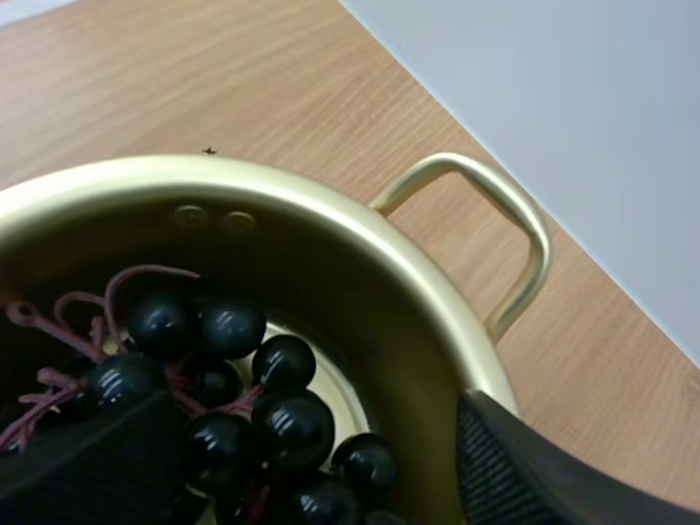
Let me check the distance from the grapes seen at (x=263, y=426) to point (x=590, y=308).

Estimated: 179mm.

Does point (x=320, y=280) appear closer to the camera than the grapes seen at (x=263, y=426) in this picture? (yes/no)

no

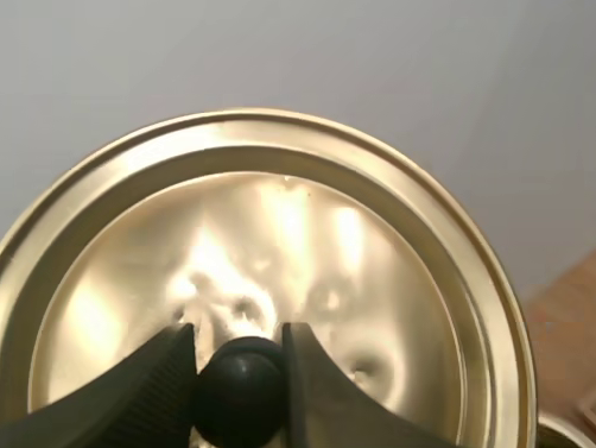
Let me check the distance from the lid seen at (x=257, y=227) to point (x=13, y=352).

Estimated: 87mm.

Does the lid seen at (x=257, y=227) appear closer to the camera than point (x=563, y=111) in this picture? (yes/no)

yes

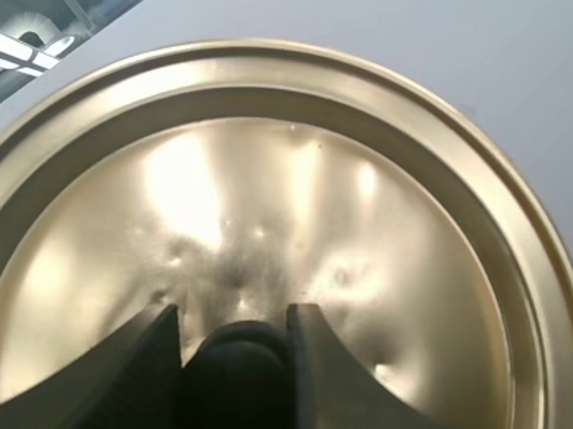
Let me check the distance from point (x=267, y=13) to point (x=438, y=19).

Estimated: 161mm.

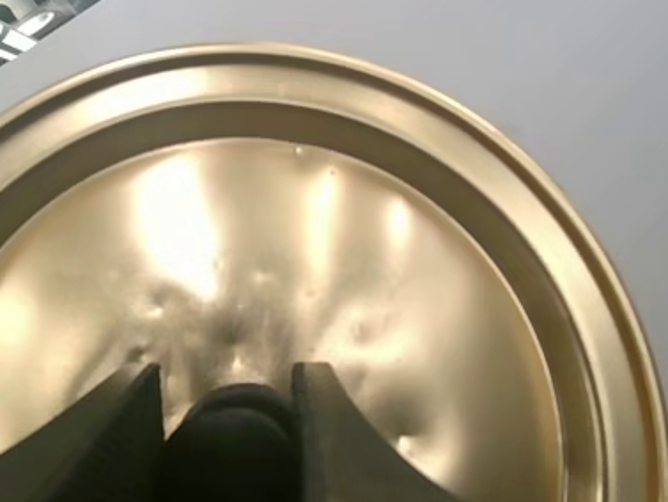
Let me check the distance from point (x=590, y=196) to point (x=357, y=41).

Estimated: 214mm.

